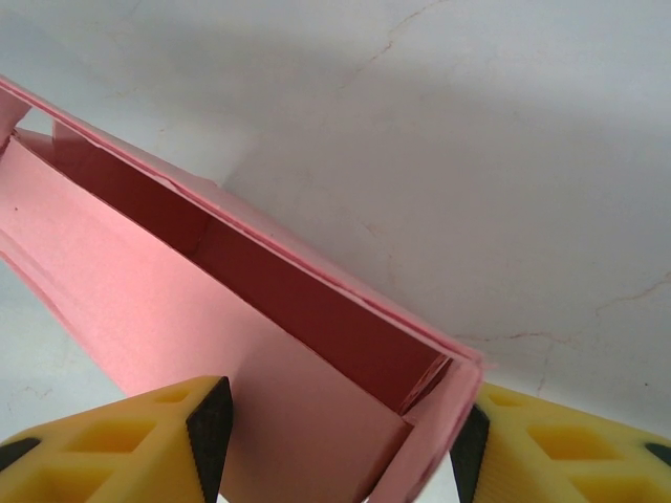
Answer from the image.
- fingertips—the paper box near (175, 283) distance?
- 5.0 cm
